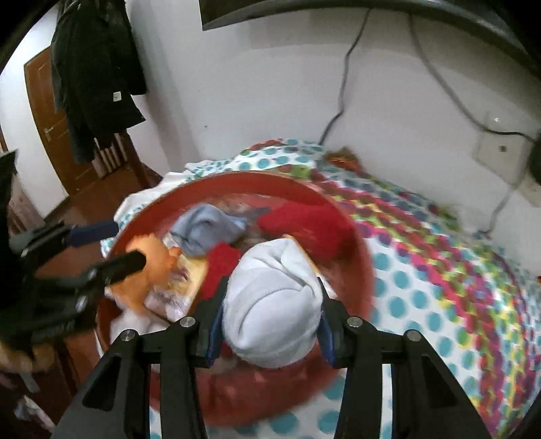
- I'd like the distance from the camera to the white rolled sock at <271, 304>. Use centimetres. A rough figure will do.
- Depth: 8 centimetres.
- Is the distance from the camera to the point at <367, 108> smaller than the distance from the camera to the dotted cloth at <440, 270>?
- No.
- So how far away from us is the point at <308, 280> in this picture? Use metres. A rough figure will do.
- About 0.09 metres.
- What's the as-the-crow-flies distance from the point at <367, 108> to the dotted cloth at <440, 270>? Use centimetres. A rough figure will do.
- Straight line: 28 centimetres.
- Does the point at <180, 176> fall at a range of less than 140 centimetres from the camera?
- Yes.
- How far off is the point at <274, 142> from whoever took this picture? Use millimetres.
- The camera is 404 millimetres from the point at <274, 142>.
